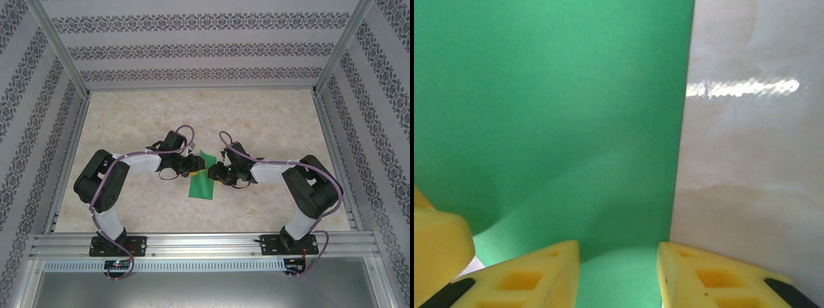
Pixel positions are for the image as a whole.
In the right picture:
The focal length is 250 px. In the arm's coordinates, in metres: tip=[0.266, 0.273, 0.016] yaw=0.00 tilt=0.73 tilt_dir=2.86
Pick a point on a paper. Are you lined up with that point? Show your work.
Paper: at (555, 115)
Where the gripper would land if it went straight down: (625, 249)
Error right in the picture ≈ -0.019 m
Error up in the picture ≈ 0.050 m
Picture right, in the arm's axes = (cos(yaw), sin(yaw)) = (cos(0.00), sin(0.00)) = (1.000, 0.000)
Picture up, in the arm's axes = (-sin(yaw), cos(yaw)) = (0.000, 1.000)
Move = error right × picture right + error up × picture up = -0.019 × (1.000, 0.000) + 0.050 × (0.000, 1.000) = (-0.019, 0.050) m
New position = tip + move = (0.266, 0.273) + (-0.019, 0.050) = (0.247, 0.323) m
Length of the move = √((-0.019)² + 0.050²) = 0.053 m
Lined up (within 0.02 m)? 0.053 ≥ 0.02, so no
